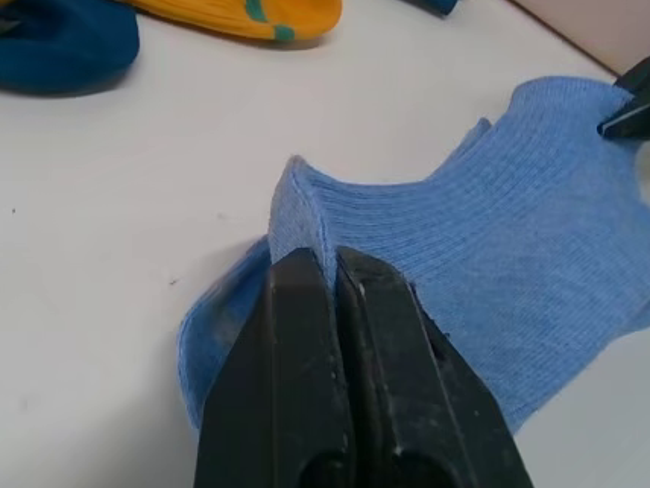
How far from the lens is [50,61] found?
178 millimetres

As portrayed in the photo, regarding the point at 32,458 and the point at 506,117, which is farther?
the point at 506,117

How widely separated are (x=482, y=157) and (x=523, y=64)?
17.7cm

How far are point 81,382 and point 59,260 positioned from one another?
35 mm

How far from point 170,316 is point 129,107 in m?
0.089

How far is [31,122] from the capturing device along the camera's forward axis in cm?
18.0

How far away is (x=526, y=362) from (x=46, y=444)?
10.6 cm

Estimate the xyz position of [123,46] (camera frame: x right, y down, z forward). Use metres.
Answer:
(-0.073, -0.071, 0.207)

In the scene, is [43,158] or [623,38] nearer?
[43,158]

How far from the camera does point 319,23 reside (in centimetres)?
26.8

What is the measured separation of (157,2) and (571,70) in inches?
10.32

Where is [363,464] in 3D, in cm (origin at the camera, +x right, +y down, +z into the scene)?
(0.4, 2.2, 6.2)

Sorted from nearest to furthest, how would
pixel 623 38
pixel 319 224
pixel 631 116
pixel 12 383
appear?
1. pixel 319 224
2. pixel 12 383
3. pixel 631 116
4. pixel 623 38

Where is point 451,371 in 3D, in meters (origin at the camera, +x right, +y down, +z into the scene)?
(0.014, 0.014, 0.069)

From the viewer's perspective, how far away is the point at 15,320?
0.134 m

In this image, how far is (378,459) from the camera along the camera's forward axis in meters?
0.060

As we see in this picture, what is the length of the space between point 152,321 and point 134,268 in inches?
0.70

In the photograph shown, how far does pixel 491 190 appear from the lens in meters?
0.192

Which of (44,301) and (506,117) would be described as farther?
(506,117)

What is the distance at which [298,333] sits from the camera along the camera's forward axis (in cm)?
6.8

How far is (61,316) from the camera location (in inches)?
5.47

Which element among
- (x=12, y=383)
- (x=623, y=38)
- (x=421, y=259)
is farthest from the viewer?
(x=623, y=38)

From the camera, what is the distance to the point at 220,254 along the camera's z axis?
16.9 centimetres
